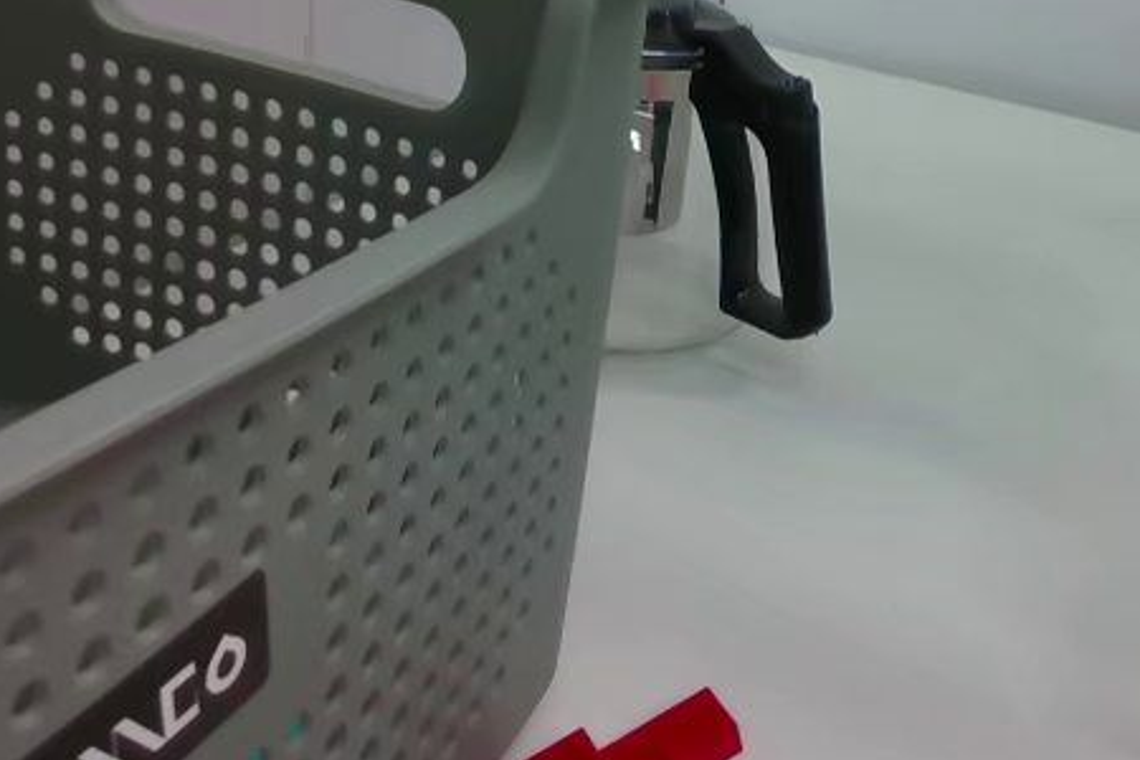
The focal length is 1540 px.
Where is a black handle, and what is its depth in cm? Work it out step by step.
Position in the image: (741, 89)
Endpoints: (724, 11), (798, 337)
Apparent size = √((798 - 724)² + (337 - 11)²) = 334 px
Actual size ≈ 11.7 cm
Depth = focal length × actual size / apparent size = 1540 × 11.7 / 334 = 53.9 cm
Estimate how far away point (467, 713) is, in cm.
31.9
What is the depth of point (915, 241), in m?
0.693
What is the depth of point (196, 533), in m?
0.215
